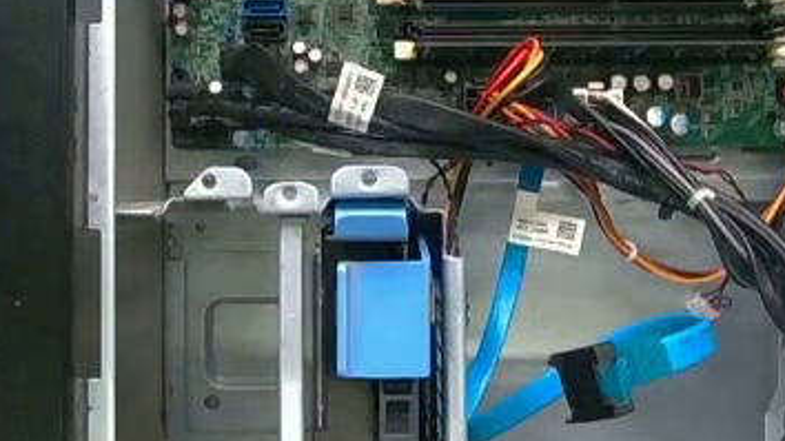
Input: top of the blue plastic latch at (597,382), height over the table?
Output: It reaches 18.7 cm.
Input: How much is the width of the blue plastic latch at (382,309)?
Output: That'd be about 2.2 cm.
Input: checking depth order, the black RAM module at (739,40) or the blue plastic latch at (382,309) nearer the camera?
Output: Pretty sure it's the blue plastic latch.
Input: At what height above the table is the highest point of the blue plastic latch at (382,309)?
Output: It reaches 15.8 cm.
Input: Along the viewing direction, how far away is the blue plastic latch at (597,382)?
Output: 16.9 cm.
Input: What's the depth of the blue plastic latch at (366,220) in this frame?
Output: Roughly 19.4 cm.
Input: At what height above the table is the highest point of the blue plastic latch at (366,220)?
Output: Its top is 16.2 cm up.
